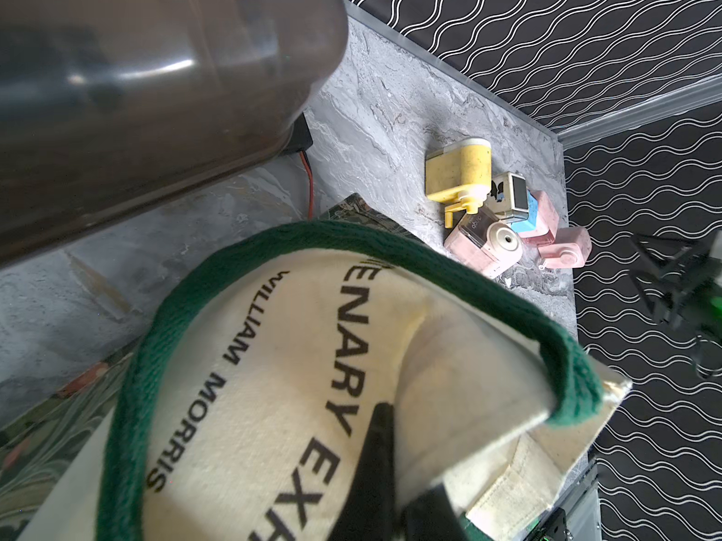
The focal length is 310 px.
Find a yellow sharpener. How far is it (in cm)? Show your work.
Location: (458, 165)
Endpoints: (425, 183), (490, 183)
Size in pixels = 490 - 425 = 65 px
True size ≈ 8.5 cm
Distance = focal length · true size / size in pixels = 310 · 8.5 / 65 = 40.5 cm
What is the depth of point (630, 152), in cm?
70.1
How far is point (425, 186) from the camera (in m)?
0.42
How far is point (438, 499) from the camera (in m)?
0.06
